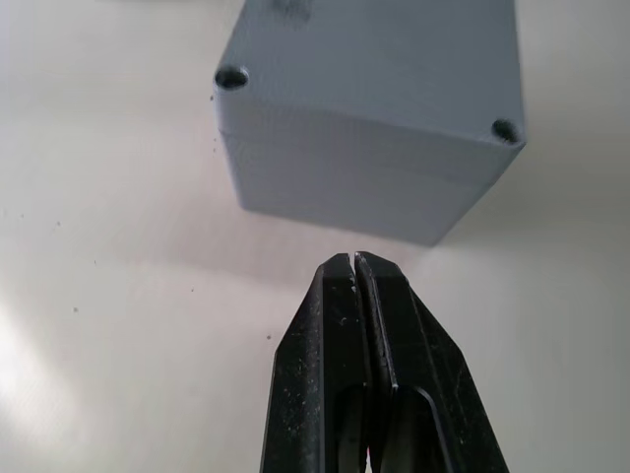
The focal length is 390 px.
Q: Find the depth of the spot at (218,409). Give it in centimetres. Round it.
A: I'd estimate 11 centimetres.
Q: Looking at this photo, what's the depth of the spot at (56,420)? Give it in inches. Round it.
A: Around 4 inches.
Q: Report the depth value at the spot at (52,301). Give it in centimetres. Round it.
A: I'd estimate 12 centimetres.
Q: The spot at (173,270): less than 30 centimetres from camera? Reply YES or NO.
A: YES
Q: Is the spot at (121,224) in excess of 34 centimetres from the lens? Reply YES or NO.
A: NO
